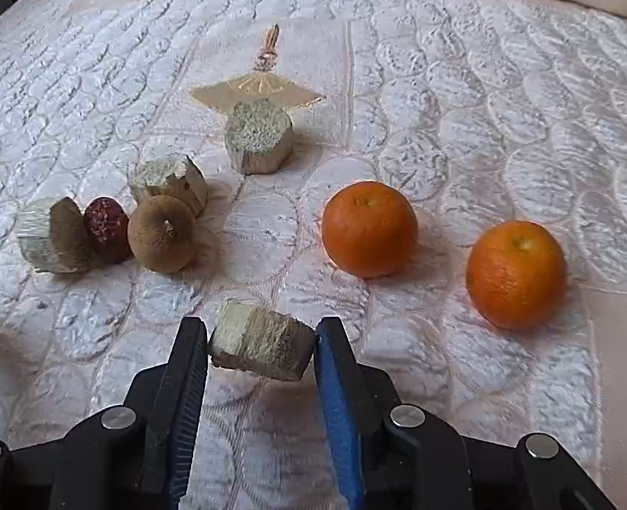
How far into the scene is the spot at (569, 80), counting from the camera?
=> 21.5 centimetres
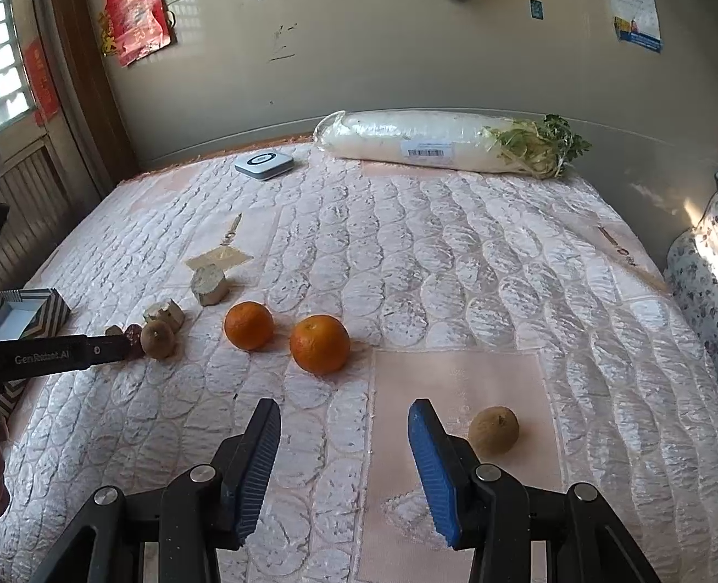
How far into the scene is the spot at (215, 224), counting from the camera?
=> 35.1 centimetres
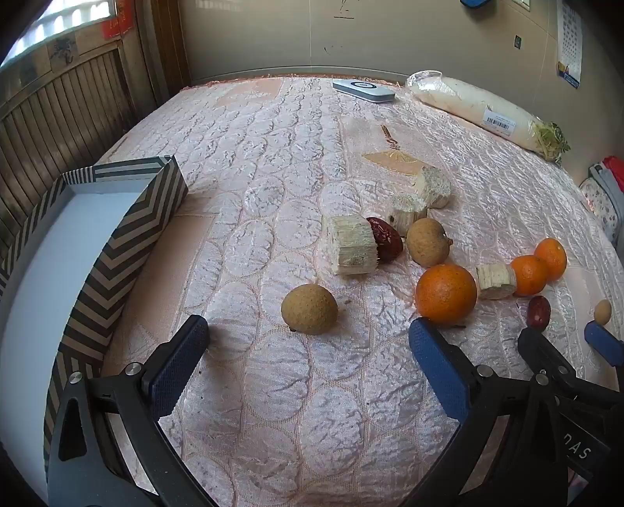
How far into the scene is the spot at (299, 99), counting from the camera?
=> 29.7 centimetres
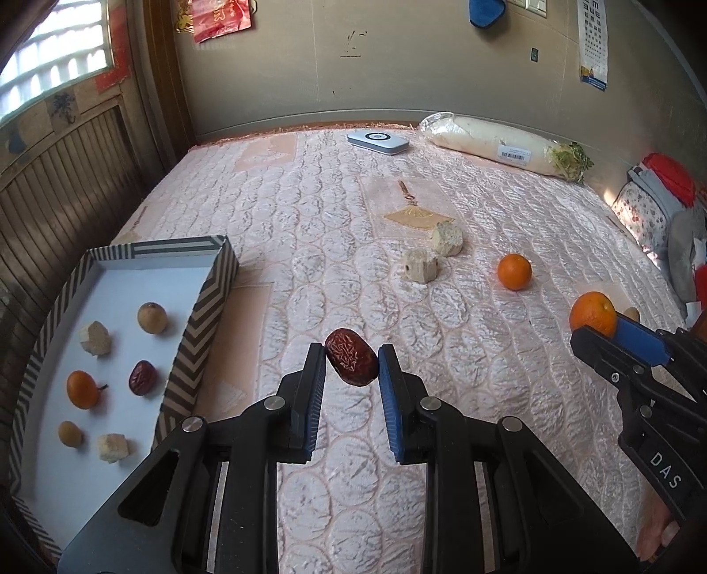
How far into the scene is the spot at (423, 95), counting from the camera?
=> 59.3 centimetres
